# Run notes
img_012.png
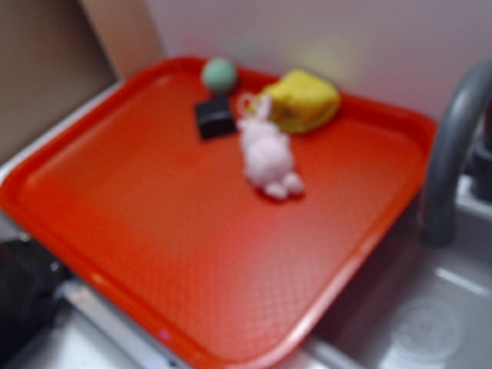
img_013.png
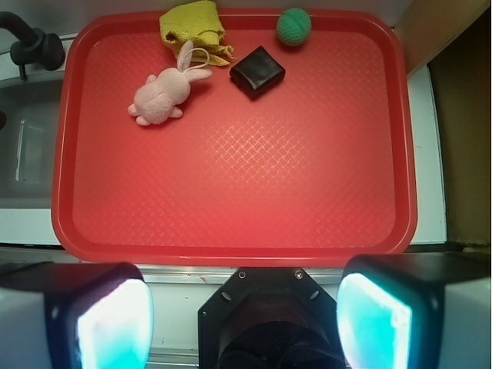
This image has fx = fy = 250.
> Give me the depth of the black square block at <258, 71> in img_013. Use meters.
0.284
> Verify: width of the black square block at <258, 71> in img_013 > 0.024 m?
yep
